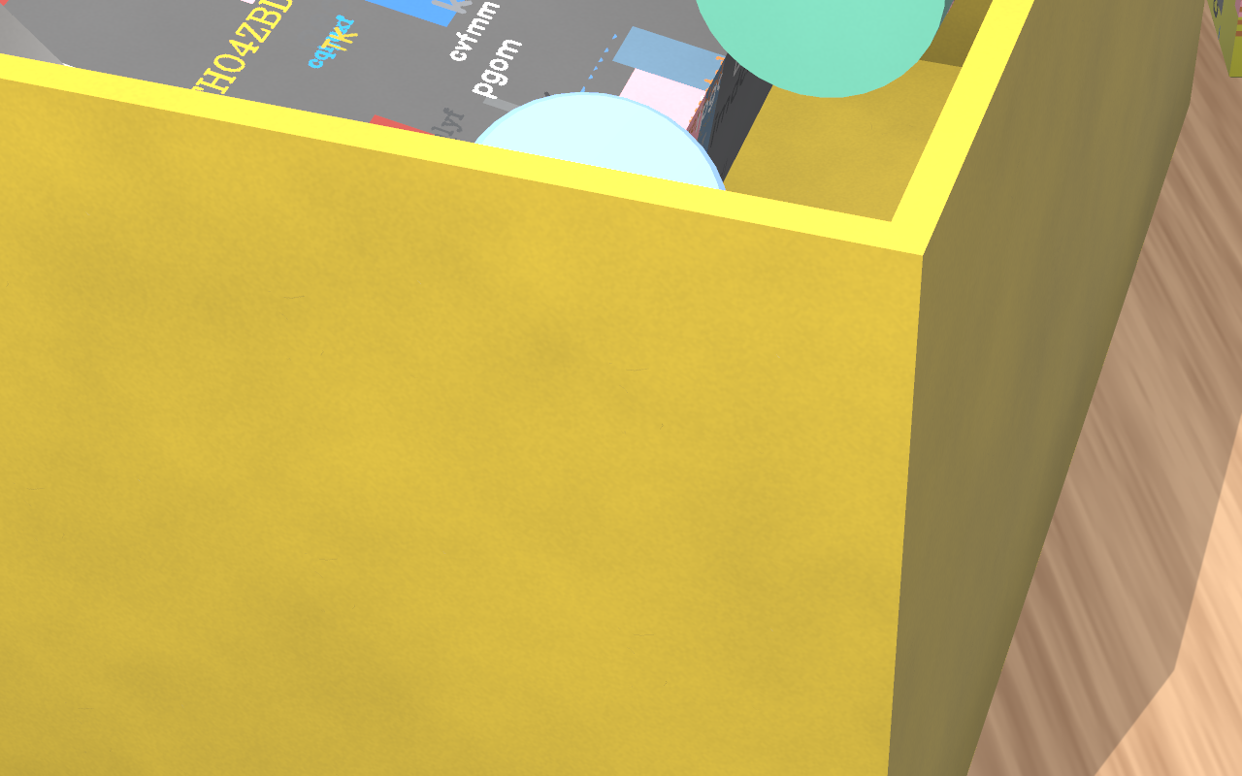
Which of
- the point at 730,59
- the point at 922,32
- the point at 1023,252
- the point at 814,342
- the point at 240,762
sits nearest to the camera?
the point at 814,342

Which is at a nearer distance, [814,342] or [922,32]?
[814,342]

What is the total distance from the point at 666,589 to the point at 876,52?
0.150m

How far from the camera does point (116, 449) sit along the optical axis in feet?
1.277

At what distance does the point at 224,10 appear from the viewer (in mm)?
498

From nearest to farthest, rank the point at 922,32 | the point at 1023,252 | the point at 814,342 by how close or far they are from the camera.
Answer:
1. the point at 814,342
2. the point at 1023,252
3. the point at 922,32

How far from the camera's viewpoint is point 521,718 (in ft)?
1.300

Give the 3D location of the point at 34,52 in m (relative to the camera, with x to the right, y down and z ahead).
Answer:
(-0.096, -0.055, 0.423)

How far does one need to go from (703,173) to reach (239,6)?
0.125m

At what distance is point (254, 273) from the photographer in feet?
1.166

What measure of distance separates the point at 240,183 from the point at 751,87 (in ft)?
0.746

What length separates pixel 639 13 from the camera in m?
0.513

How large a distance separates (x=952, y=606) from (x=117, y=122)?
0.497ft

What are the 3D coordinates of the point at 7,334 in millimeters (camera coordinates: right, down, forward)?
(-91, -8, 381)

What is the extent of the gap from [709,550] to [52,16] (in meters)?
0.201

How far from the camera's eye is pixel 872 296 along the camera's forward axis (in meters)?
0.321

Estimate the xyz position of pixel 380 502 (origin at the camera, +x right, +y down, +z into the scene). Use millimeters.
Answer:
(-35, 17, 376)

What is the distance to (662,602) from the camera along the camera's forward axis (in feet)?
1.211

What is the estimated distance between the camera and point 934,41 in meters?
0.646

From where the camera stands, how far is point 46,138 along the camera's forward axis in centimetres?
35.3

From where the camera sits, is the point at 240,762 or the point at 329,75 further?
the point at 329,75

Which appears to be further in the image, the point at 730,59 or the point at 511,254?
the point at 730,59

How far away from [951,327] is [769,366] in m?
0.029
